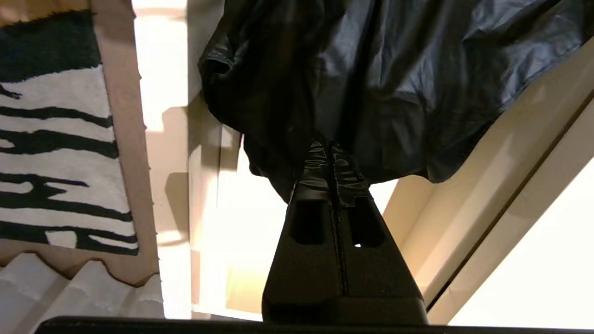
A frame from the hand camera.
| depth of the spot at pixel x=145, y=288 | 86.7 cm |
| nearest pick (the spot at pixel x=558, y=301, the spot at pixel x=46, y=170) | the spot at pixel x=558, y=301 |
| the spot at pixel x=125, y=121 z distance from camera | 58.9 cm |
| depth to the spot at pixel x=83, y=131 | 59.9 cm |
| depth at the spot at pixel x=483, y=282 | 15.9 cm |
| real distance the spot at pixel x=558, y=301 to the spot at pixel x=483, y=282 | 3.9 cm |
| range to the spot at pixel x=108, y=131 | 59.8 cm |
